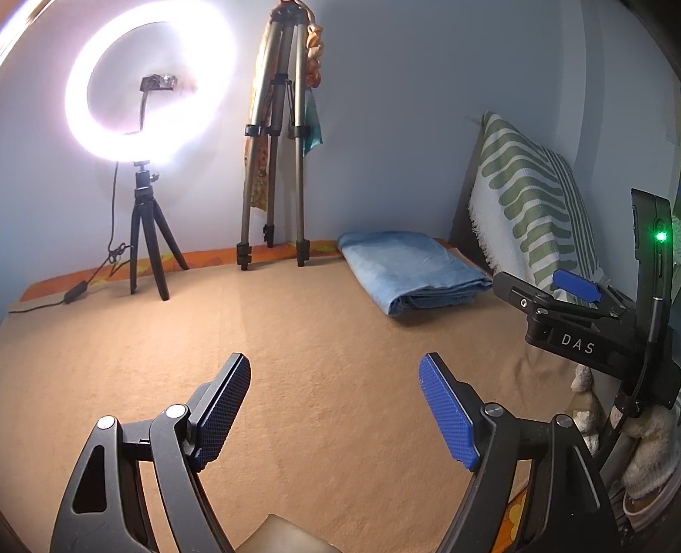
Prompt: Say the depth of the point at x=307, y=418.
A) 102.0 cm
B) 216.1 cm
C) 22.7 cm
D) 48.1 cm
Response: C

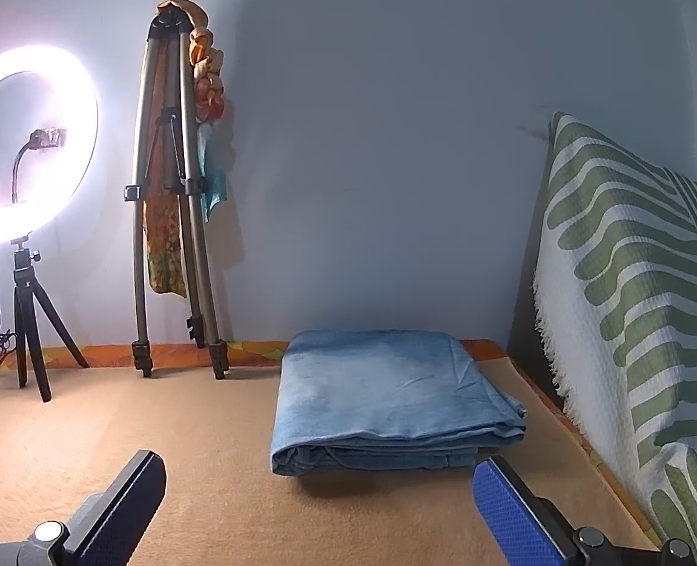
Prompt: Say the depth of the point at x=414, y=473.
A) 213.9 cm
B) 112.9 cm
C) 31.5 cm
D) 59.6 cm
Response: C

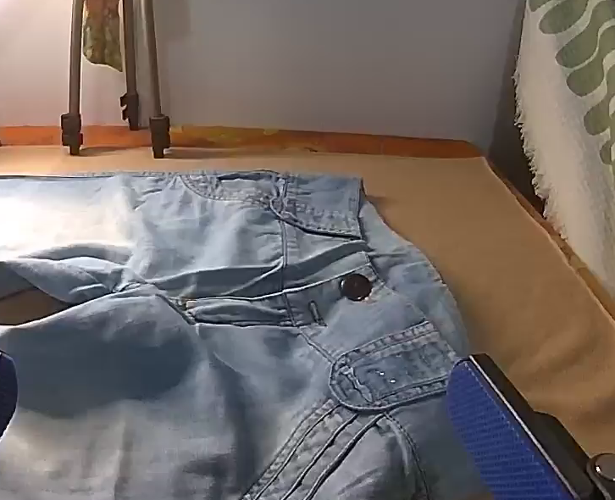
Prompt: Say the depth of the point at x=320, y=25.
A) 41.5 cm
B) 65.0 cm
Response: B

